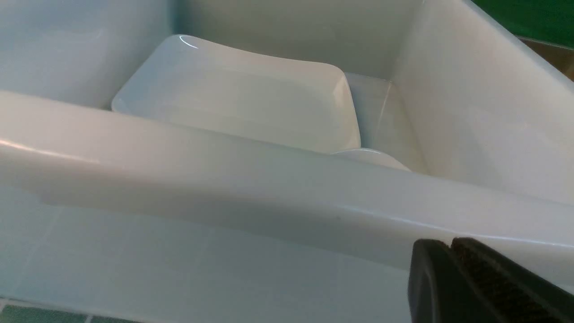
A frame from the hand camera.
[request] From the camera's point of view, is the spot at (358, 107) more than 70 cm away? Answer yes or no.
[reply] No.
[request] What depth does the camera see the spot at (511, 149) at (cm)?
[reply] Roughly 30.1 cm.
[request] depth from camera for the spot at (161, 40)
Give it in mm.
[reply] Roughly 520 mm.
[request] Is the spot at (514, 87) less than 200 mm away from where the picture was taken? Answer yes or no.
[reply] No.
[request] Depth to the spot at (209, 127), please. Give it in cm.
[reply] Roughly 38.1 cm.
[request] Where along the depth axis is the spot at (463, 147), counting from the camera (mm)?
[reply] Roughly 369 mm.
